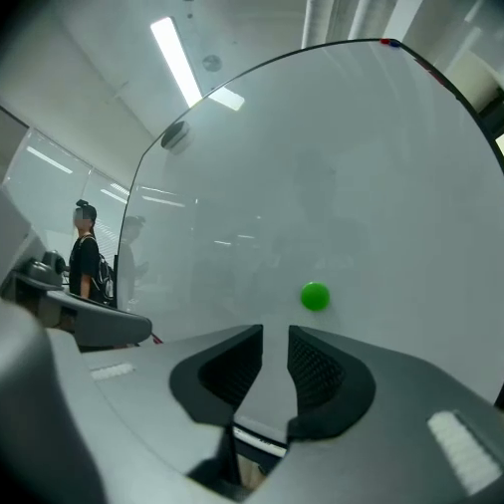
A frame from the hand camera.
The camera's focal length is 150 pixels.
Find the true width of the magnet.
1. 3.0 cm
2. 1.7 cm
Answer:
1
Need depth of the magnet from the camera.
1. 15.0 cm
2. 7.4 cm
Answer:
1
